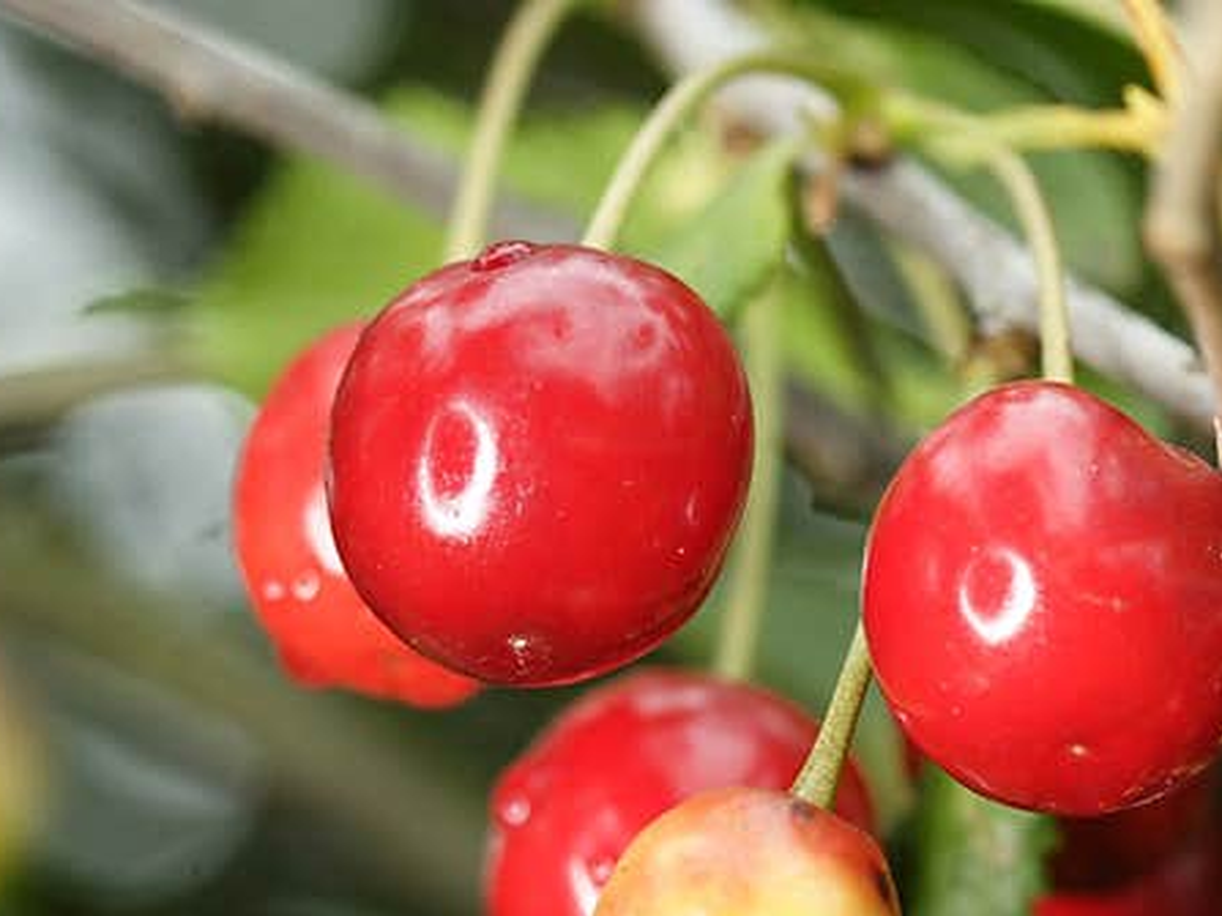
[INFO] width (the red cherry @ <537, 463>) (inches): 0.7
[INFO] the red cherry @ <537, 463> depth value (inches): 6.7
